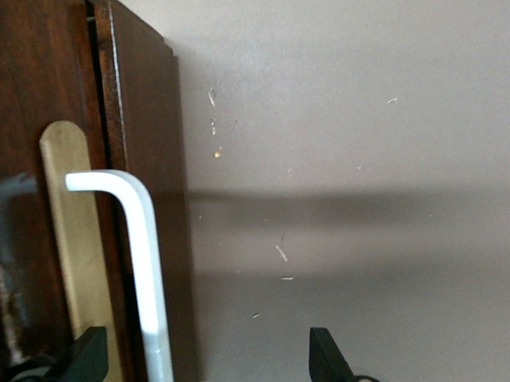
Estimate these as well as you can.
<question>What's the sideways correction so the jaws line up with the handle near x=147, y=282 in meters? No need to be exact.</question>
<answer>Around 0.02 m left.</answer>
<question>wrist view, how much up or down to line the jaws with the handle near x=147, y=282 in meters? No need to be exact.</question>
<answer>0.03 m up.</answer>
